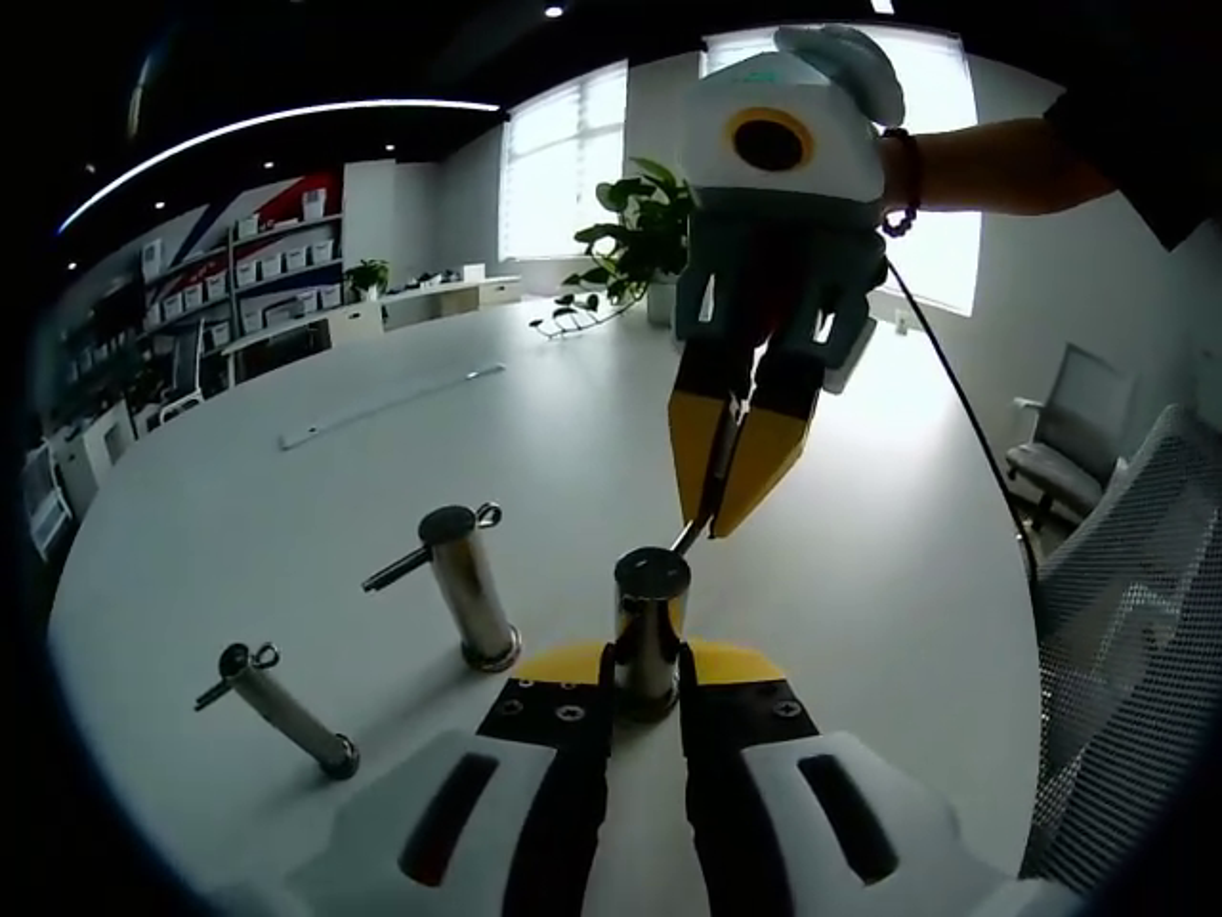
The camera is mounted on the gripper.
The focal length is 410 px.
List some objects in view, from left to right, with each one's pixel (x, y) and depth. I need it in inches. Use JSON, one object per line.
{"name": "green potted plant", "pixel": [369, 277], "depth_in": 93.5}
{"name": "green potted plant", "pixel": [634, 256], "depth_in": 26.2}

